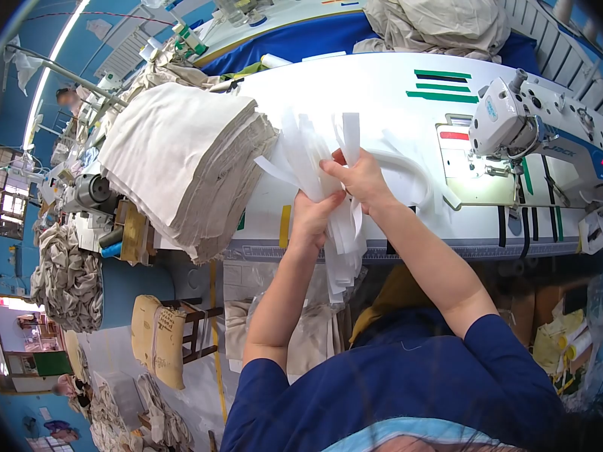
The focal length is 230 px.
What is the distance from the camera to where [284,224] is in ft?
1.51

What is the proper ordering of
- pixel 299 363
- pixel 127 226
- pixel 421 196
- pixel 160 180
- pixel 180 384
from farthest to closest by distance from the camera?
pixel 180 384
pixel 299 363
pixel 127 226
pixel 421 196
pixel 160 180

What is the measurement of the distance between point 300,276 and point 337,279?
0.08 meters

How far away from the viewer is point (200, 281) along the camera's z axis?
1.33 metres

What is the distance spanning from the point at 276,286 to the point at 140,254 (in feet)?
1.61

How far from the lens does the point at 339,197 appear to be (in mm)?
365

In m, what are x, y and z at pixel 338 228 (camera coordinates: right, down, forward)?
(0.059, 0.004, 0.367)

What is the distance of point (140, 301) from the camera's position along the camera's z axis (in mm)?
832

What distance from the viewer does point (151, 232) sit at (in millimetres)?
578

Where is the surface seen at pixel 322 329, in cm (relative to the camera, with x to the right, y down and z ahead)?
(6.3, 32.1, 67.1)

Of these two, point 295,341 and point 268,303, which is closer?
point 268,303

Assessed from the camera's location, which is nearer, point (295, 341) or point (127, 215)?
point (127, 215)

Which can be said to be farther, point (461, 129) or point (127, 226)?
point (127, 226)

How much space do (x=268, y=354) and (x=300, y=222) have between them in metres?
0.22

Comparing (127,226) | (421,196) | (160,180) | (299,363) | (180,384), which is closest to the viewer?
(160,180)

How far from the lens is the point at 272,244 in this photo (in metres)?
0.46

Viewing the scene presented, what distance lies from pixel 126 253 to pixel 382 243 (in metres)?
0.67

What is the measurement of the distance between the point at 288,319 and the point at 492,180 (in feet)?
1.56

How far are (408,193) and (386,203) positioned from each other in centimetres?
12.2

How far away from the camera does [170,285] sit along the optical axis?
4.405 ft

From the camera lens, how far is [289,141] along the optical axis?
33.7cm

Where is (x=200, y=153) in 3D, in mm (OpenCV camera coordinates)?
(-158, -114, 325)

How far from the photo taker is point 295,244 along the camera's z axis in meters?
0.35
